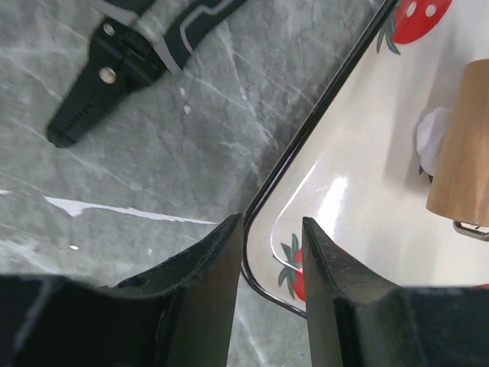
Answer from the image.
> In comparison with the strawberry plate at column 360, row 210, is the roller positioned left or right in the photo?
Right.
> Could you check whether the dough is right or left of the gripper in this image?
Right.
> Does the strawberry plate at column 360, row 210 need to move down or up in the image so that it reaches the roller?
Up.
